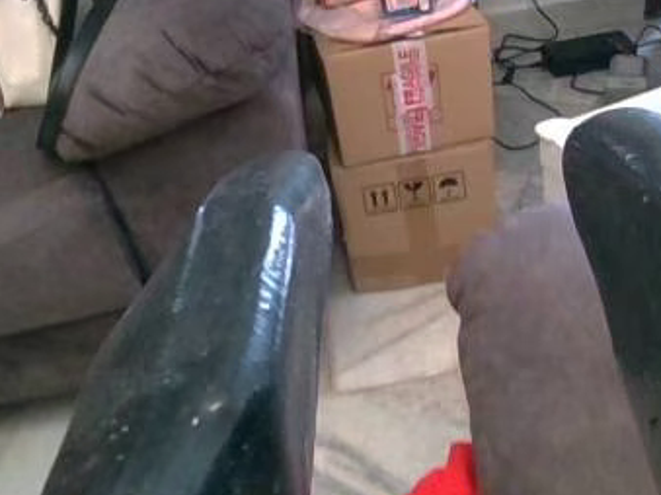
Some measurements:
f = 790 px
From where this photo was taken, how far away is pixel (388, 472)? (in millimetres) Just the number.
959

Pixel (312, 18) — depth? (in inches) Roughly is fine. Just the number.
42

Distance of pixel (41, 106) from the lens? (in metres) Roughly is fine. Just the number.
0.96

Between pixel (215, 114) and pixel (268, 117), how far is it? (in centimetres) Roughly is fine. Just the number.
6

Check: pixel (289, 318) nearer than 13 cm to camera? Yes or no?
yes

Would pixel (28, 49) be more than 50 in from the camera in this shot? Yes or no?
no

